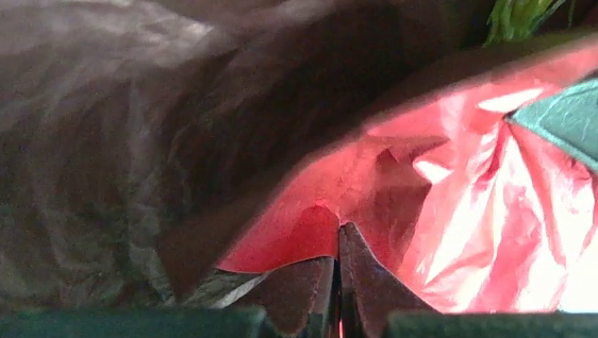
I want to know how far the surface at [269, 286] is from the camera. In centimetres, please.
8.8 centimetres
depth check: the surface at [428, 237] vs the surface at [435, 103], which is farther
The surface at [428, 237]
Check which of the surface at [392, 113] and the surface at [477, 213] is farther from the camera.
The surface at [477, 213]
